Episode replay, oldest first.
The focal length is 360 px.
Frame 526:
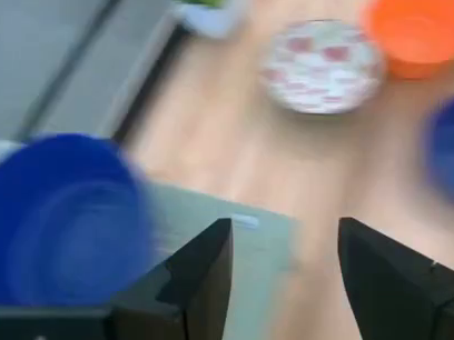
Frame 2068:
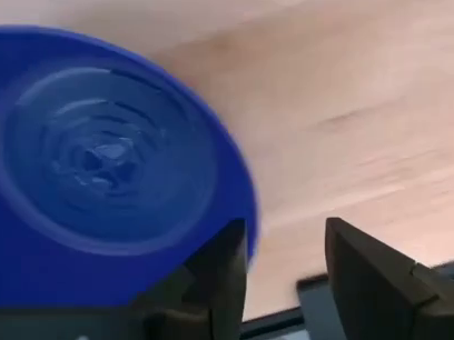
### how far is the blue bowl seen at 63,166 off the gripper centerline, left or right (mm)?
Left 91 mm.

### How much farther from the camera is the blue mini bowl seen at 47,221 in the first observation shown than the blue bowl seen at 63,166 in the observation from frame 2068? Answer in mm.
79 mm.

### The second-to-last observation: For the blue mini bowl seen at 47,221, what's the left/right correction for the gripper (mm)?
Left 144 mm.

